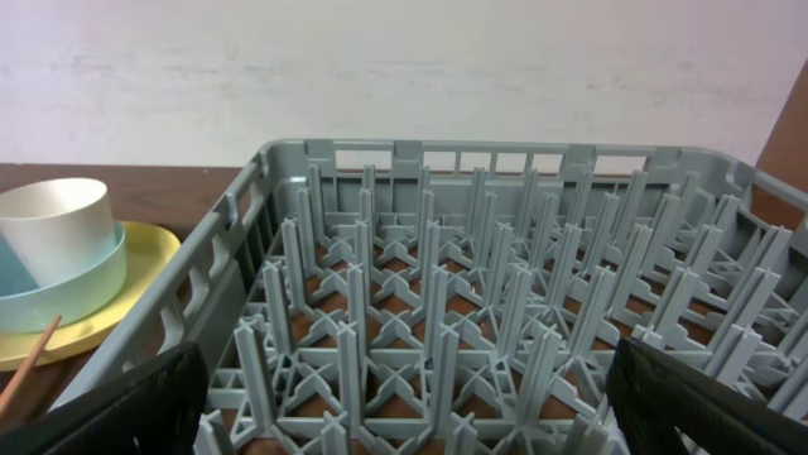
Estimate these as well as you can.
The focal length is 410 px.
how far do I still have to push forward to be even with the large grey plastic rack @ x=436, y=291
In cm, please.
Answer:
15.4 cm
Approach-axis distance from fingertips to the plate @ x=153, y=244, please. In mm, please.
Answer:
298 mm
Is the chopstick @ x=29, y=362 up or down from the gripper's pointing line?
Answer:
down
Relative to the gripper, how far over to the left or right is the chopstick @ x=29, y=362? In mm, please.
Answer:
left 240 mm
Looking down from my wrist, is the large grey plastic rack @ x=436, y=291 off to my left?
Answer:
no
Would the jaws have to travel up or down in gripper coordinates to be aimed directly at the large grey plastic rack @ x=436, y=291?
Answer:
down
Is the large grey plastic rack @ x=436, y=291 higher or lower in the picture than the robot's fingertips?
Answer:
higher
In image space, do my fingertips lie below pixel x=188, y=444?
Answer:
no
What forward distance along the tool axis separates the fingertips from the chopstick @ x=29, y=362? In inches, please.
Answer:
5.1 in
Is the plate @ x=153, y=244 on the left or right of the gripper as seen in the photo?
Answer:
left
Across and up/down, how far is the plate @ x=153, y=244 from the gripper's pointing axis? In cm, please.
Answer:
left 25.6 cm and down 12.0 cm
